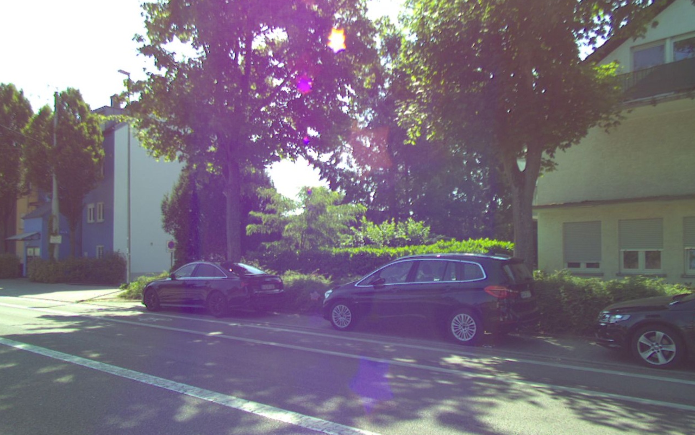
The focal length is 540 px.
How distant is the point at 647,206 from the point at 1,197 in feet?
122

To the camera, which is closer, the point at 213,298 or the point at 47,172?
the point at 213,298

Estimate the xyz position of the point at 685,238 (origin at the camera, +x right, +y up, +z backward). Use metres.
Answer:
(10.05, -0.62, -17.00)

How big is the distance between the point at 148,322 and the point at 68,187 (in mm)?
21668

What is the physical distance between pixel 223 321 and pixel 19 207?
36.1 m

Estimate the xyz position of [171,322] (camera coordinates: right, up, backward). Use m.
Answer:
(-4.25, -2.47, -12.73)

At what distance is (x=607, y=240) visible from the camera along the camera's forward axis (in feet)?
60.7

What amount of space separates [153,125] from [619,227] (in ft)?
50.1

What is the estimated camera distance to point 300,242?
939 inches

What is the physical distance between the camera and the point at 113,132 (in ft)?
108

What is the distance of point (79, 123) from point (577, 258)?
27103 millimetres

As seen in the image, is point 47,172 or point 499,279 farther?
point 47,172

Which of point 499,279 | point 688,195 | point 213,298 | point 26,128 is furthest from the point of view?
point 26,128

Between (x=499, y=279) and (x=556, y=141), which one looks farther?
(x=556, y=141)

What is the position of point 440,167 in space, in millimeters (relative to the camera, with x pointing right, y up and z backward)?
(5764, 3034, -34775)

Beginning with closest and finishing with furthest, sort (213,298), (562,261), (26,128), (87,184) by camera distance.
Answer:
(213,298) → (562,261) → (87,184) → (26,128)

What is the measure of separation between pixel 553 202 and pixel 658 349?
12.3 m

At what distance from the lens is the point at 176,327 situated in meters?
12.0

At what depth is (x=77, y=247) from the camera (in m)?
34.6

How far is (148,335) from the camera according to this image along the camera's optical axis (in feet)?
33.6

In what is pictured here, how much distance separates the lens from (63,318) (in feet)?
43.7

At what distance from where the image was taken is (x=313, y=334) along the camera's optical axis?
442 inches

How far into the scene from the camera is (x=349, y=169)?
3820cm
